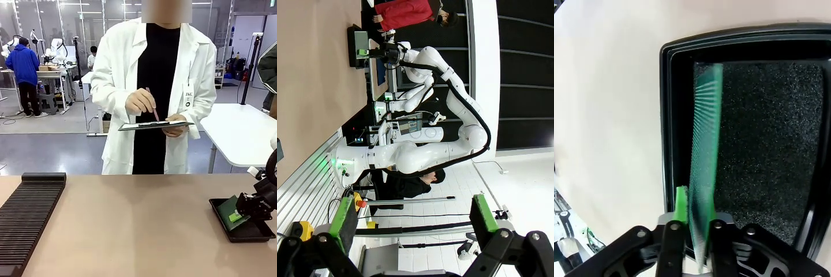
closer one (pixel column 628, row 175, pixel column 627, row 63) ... Pixel column 627, row 63
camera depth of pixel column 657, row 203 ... 24 centimetres
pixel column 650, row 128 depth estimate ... 22 centimetres
